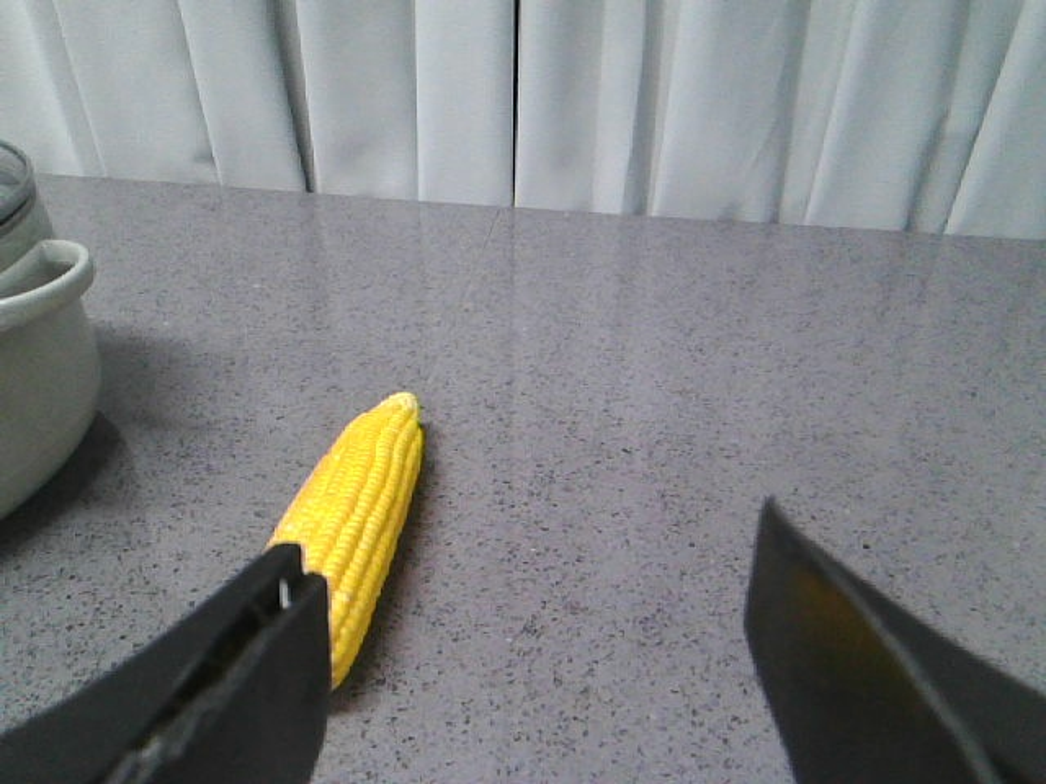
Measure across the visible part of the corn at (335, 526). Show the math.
Real size ≈ 4.7 cm
Edge pixels: (288, 510), (395, 548)
Apparent size = sqrt((395 - 288)^2 + (548 - 510)^2) = 114 px
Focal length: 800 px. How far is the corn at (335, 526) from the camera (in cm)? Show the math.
Distance = focal length * real size / apparent size = 800 * 4.7 / 114 = 33.0 cm
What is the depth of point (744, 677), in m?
0.32
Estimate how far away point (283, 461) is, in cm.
43.1
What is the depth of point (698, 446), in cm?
45.1
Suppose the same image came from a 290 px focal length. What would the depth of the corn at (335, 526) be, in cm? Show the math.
Distance = focal length * real size / apparent size = 290 * 4.7 / 114 = 12.0 cm
